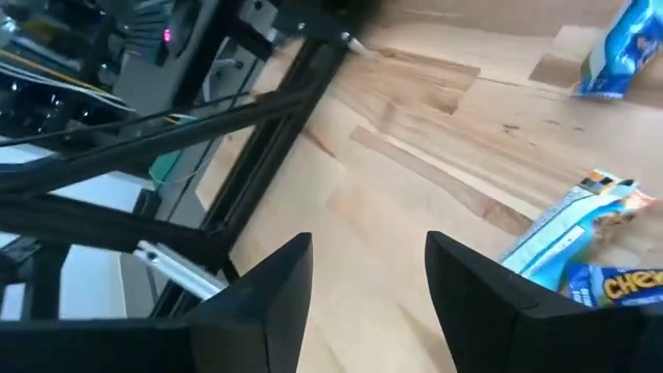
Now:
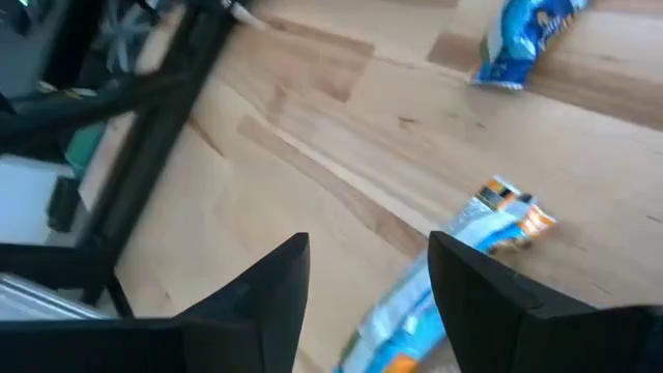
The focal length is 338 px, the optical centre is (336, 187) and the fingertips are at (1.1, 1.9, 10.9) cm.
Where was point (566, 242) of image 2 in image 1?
out of view
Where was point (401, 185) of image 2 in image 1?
[506, 179]
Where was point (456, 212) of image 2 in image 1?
[559, 198]
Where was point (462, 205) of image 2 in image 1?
[564, 192]
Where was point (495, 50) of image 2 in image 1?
[598, 68]
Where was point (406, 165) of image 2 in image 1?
[511, 162]
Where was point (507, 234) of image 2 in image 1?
[610, 209]
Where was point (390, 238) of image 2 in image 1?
[496, 222]
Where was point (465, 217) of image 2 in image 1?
[569, 199]
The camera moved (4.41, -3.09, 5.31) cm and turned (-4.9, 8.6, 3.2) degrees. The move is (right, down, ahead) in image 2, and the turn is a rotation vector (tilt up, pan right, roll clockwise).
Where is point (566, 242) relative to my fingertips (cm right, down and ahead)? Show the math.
Same point in image 1: out of view, so can't triangulate
Depth by eye ≈ 14.6 cm
Right of the camera ≈ 10.1 cm
Down from the camera ≈ 2.4 cm
From the fingertips = (right, down, depth) - fingertips = (10.1, 2.4, 14.6) - (1.1, 1.9, 10.9) = (9.0, 0.5, 3.7) cm
Between the fingers? no
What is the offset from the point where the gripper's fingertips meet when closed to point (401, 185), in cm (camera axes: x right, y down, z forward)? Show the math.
Same point in image 1: (506, 179)
Lens distortion: small
Without the rotation = (506, 179) rotated by (4.9, -8.6, -3.2) degrees = (446, 144)
Disparity in x = 446 - 401 = 45 px
Pixels from centre = 446 - 336 = 110 px
Depth = (focal length * move right - pixels from centre * move ahead) / disparity = (338 * 4.41 - 110 * 5.31) / 45 = (1490.58 - 584.1) / 45 = 906.48 / 45 = 20.1 cm
Right of the camera = (x - centre x) * depth / focal length = (401 - 336) * 20.1 / 338 = 3.9 cm
Down from the camera = (y - centre y) * depth / focal length = (185 - 187) * 20.1 / 338 = -0.1 cm
From the fingertips = (right, down, depth) - fingertips = (3.9, -0.1, 20.1) - (1.1, 1.9, 10.9) = (2.8, -2.0, 9.2) cm
Between the fingers? no
